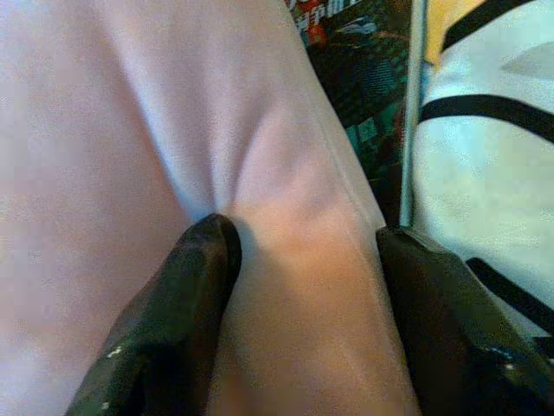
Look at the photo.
Q1. Compare the depth of the surface at (214, 132) and the surface at (423, 385). Which is farther?
[A] the surface at (423, 385)
[B] the surface at (214, 132)
A1. [B]

Q2. How much farther into the scene does the surface at (337, 68) lie than the surface at (245, 390)?
[A] 34 mm
[B] 80 mm
[C] 124 mm
[D] 52 mm
A2. [D]

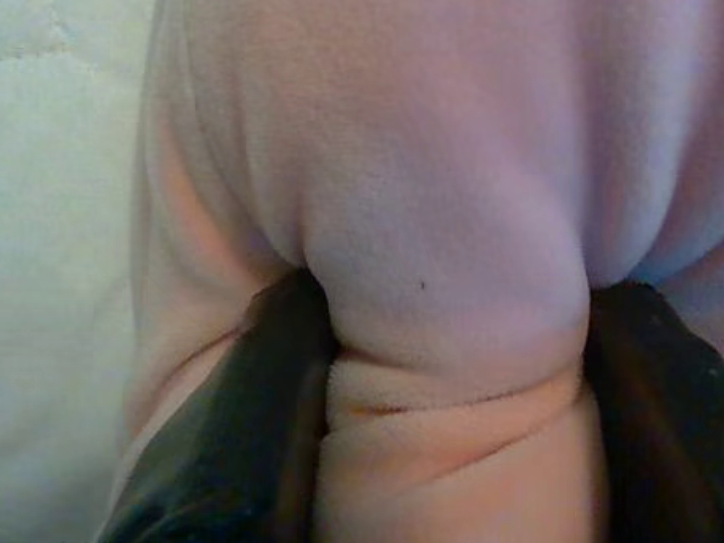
Q3. Compare the depth of the surface at (535, 192) and the surface at (19, 443). Which is farther?
[A] the surface at (535, 192)
[B] the surface at (19, 443)
A3. [B]

Q4. How much farther into the scene does the surface at (140, 413) lie than the surface at (526, 148)?
[A] 43 mm
[B] 82 mm
A4. [A]

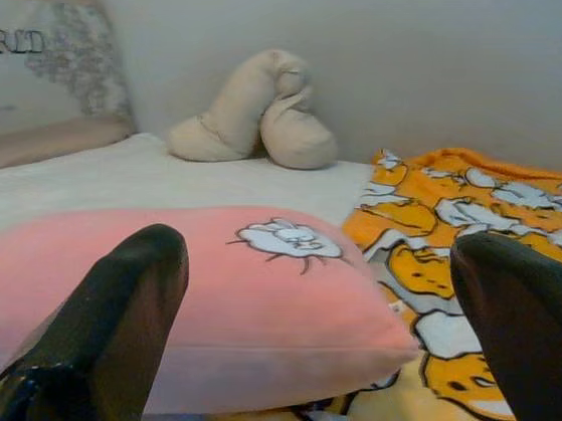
Q5. Compare the depth of the surface at (213, 336) and the surface at (320, 149). Which is farther?
[A] the surface at (320, 149)
[B] the surface at (213, 336)
A5. [A]

